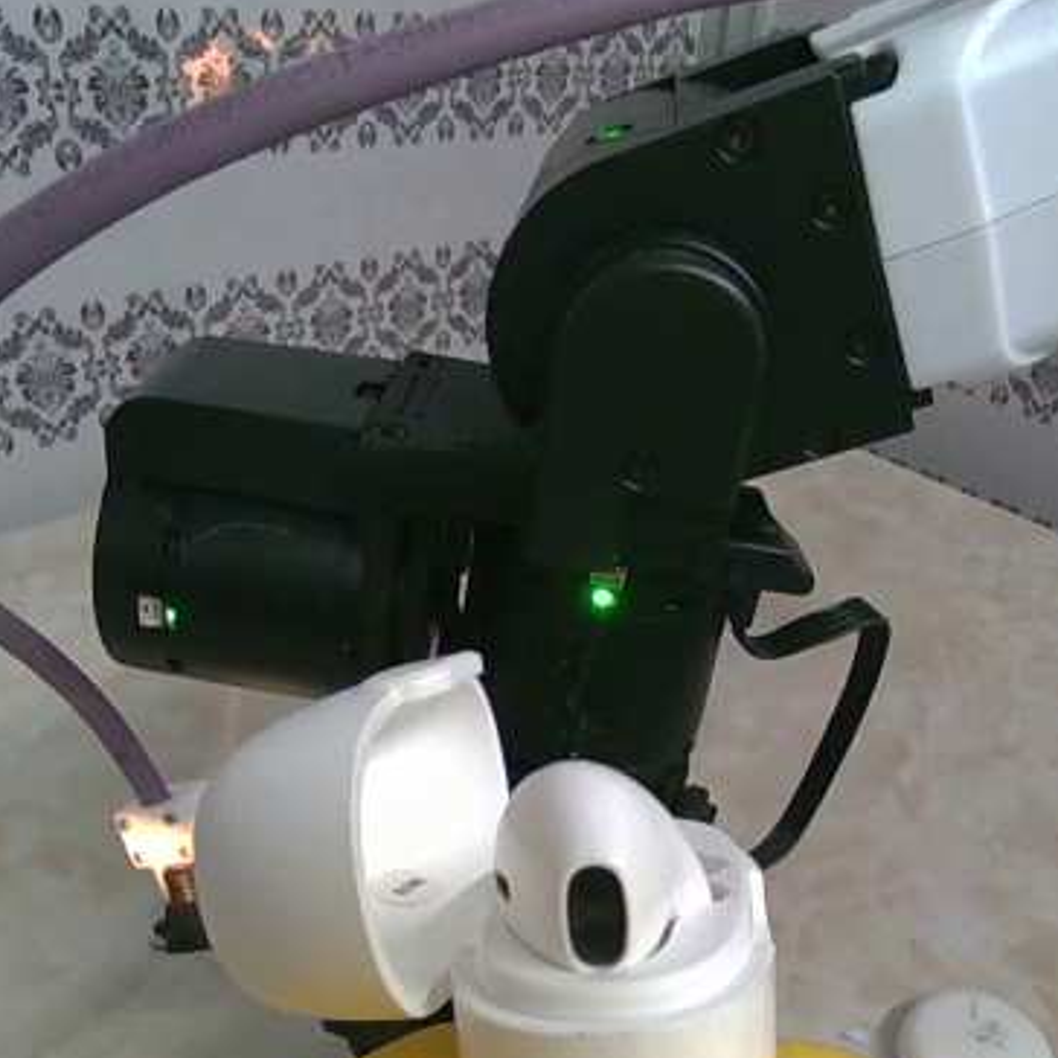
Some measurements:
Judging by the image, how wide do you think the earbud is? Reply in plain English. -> About 1.2 cm across.
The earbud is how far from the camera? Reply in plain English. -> It's 6.8 cm away.
